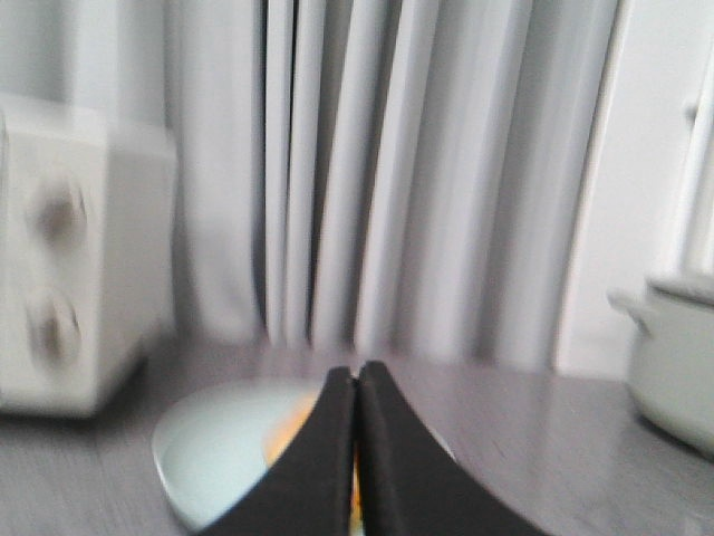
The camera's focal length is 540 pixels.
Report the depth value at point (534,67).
67.6 centimetres or so.
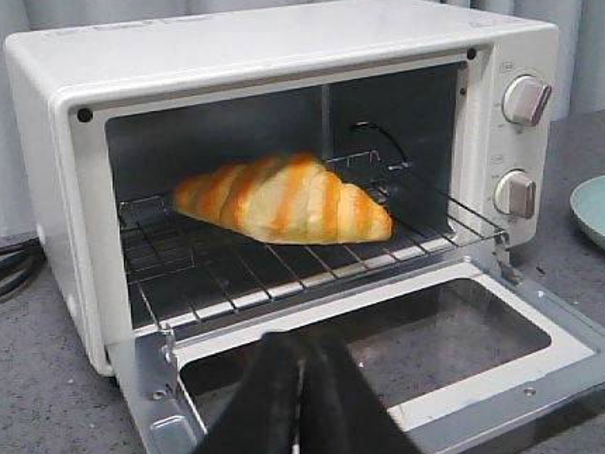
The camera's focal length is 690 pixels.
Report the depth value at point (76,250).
39.0 centimetres or so.
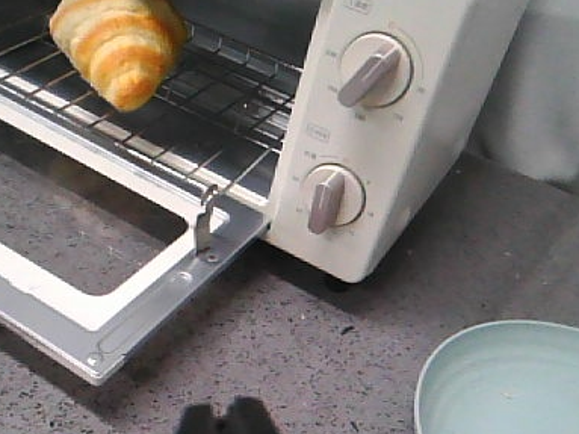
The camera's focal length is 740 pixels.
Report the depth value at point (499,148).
68.0 centimetres or so.
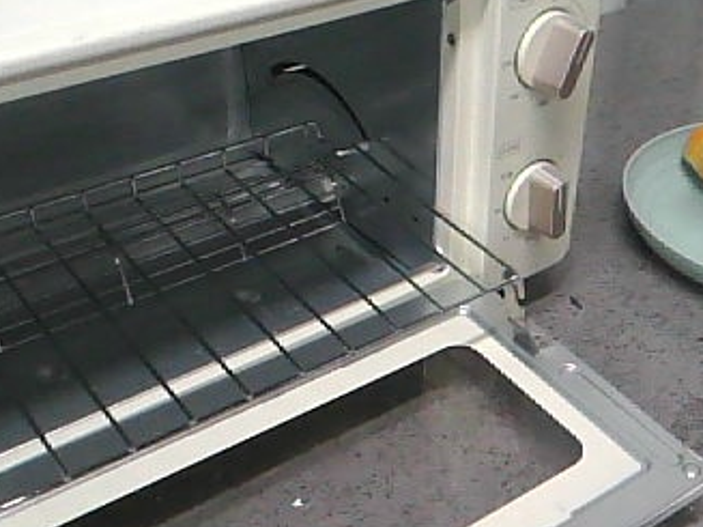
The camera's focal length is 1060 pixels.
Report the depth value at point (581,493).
40.8 centimetres or so.
